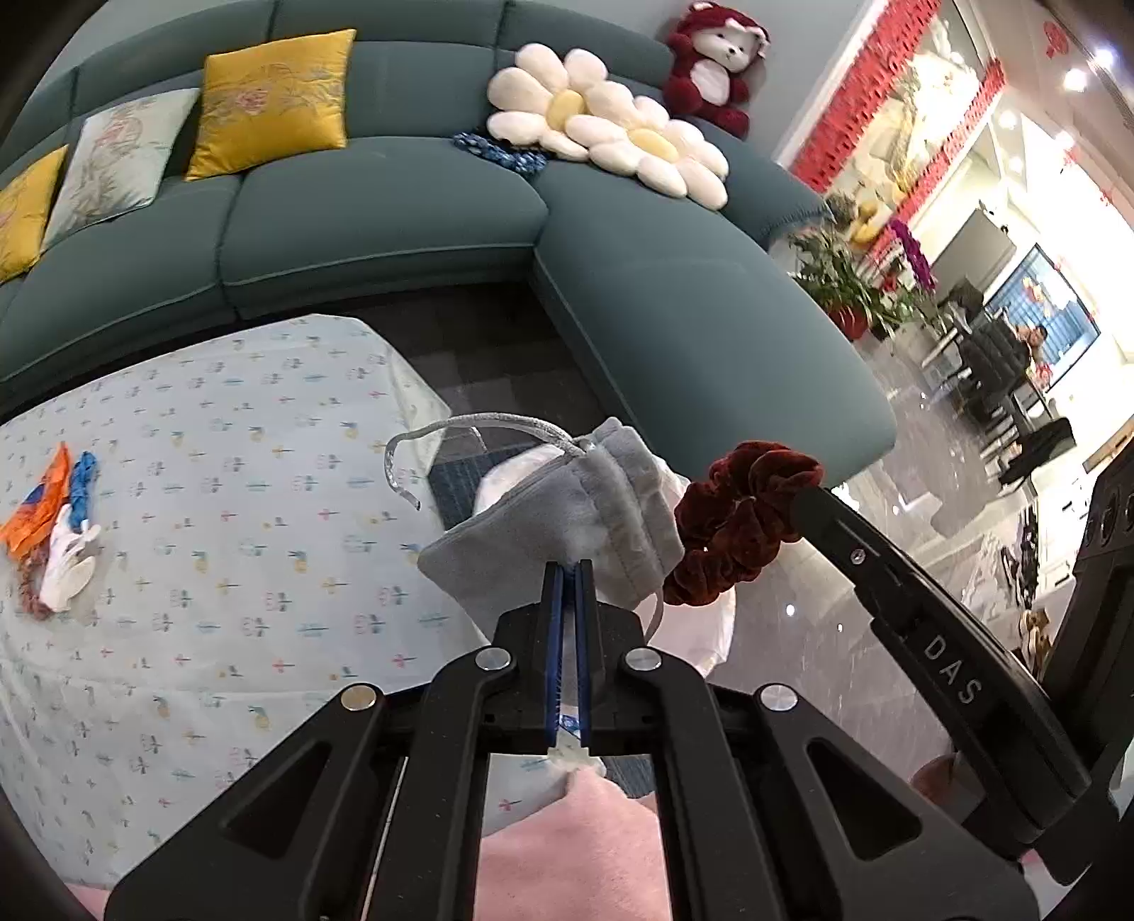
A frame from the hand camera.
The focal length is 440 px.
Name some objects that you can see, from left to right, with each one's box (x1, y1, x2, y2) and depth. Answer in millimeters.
1. blue cloth: [452, 132, 547, 176]; 909 mm
2. white flower cushion: [488, 44, 728, 210]; 1025 mm
3. potted plant: [790, 221, 935, 341]; 1428 mm

